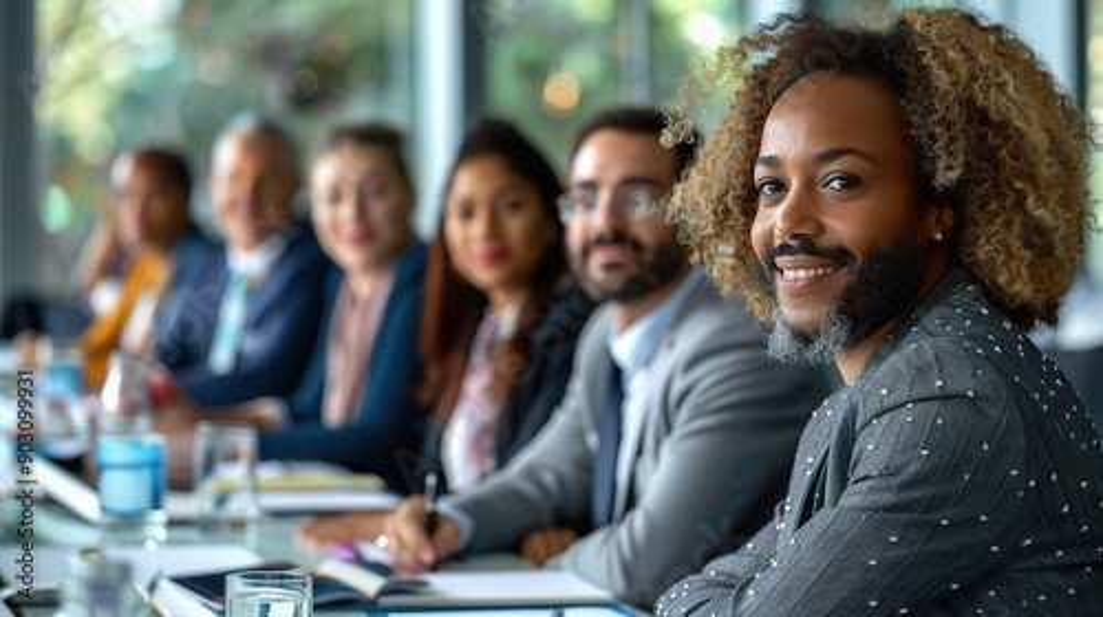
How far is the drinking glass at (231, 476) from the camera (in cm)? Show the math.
Edges: (223, 423), (228, 519)
Actual size ≈ 14.9 cm
Apparent size = √((228 − 223)² + (519 − 423)²) = 96 px
Focal length ≈ 1860 px
Depth = focal length × actual size / apparent size = 1860 × 14.9 / 96 = 288.7 cm
